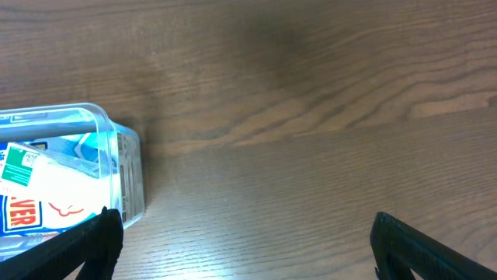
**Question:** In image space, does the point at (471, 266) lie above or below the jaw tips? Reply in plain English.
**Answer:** In the 2D image, the point at (471, 266) is below the jaw tips.

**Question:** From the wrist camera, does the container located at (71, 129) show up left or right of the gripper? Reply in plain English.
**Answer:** The side of the gripper that the container located at (71, 129) is on is the left.

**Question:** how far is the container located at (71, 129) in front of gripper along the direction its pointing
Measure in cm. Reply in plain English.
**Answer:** Moving straight along its axis, the tool tip reaches the level of the container located at (71, 129) after 18 cm.

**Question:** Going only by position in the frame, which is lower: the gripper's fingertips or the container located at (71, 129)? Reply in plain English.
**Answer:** The gripper's fingertips are lower in the frame.

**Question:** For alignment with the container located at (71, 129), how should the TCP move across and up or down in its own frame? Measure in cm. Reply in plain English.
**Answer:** The alignment correction needed for the container located at (71, 129) in gripper coordinates is 19 cm to the left and 3 cm down.

